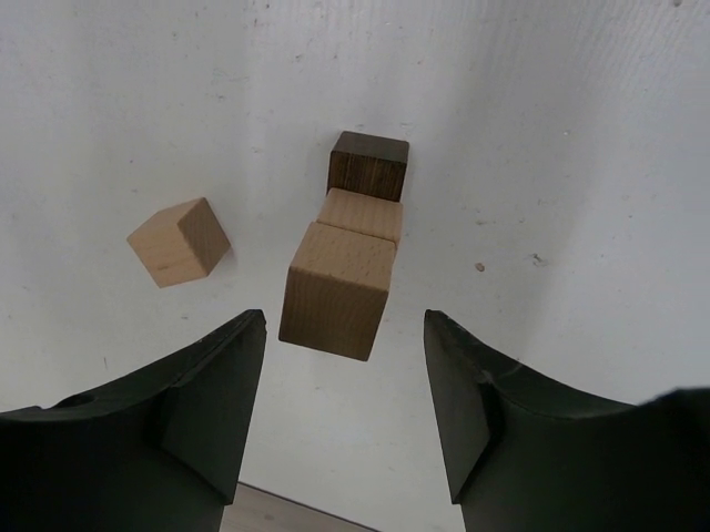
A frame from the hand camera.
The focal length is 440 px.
Going 100 mm along the direction the fingers point: short of the dark brown block near (368, 165) still? (yes/no)
=> no
Align with the dark brown block near (368, 165): left or right?
=> right
Which way is the tan cube near (181, 244) from the fingertips, left or right, and how far, in millimeters?
=> left 74 mm
From fingertips to the light tan block near (338, 277), what's the distance, in millimeters?
=> ~31 mm
